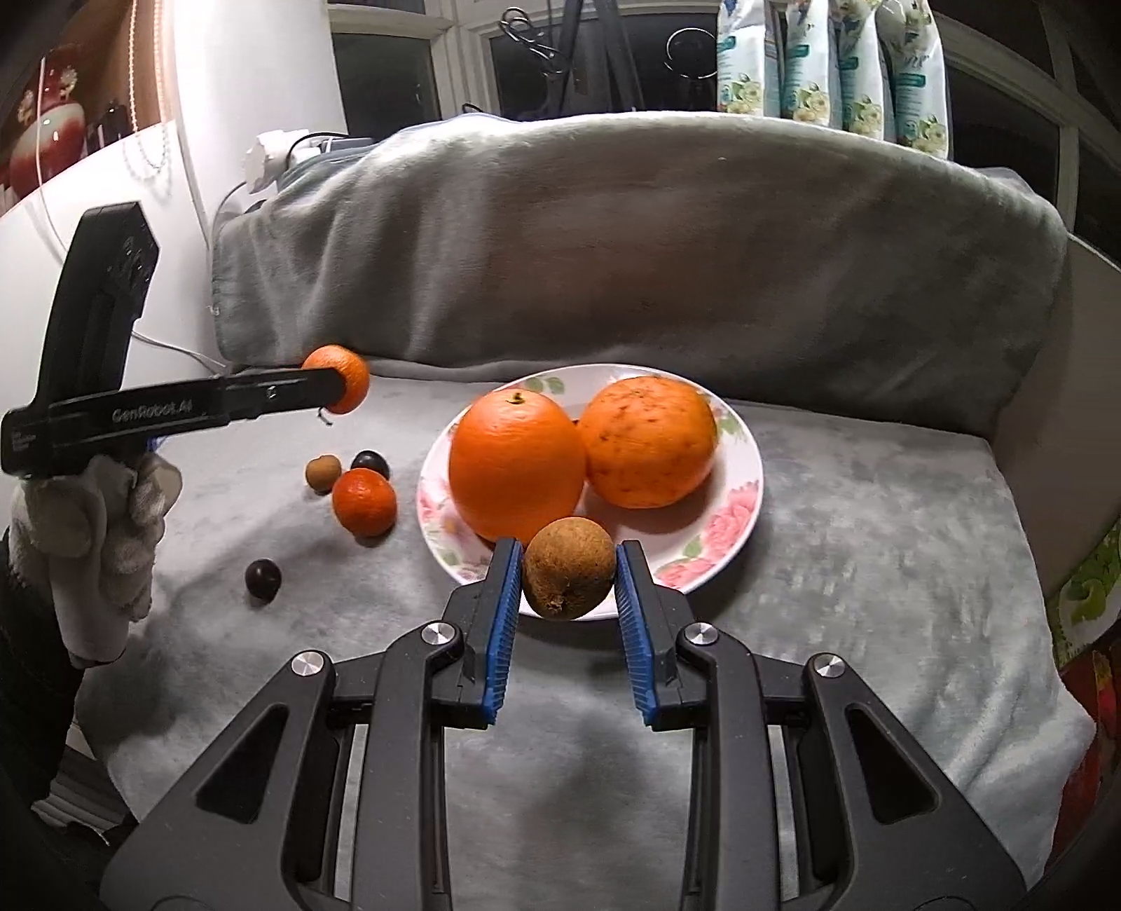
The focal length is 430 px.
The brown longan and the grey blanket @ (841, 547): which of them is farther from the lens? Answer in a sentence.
The grey blanket is farther.
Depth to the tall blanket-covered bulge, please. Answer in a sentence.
The depth is 0.248 metres.
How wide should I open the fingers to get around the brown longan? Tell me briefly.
Probably around 0.024 metres.
